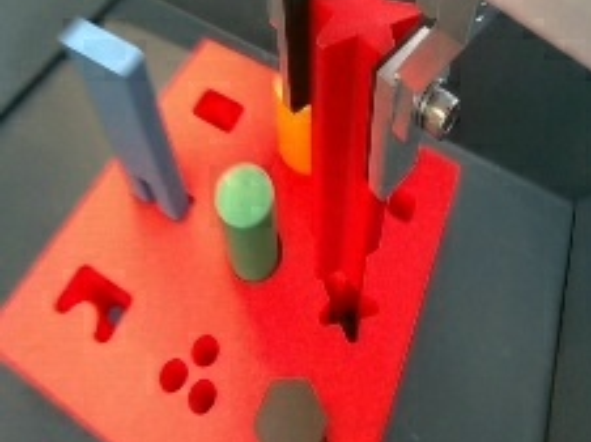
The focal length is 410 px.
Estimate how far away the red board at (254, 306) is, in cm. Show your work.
Real size ≈ 23.2 cm
Endpoints: (73, 214), (399, 381)
Size in pixels = √((399 − 73)² + (381 − 214)²) = 366 px
Depth = focal length × real size / size in pixels = 410 × 23.2 / 366 = 26.0 cm
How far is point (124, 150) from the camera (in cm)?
24.7
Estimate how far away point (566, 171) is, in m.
0.350
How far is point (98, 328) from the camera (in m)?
0.249
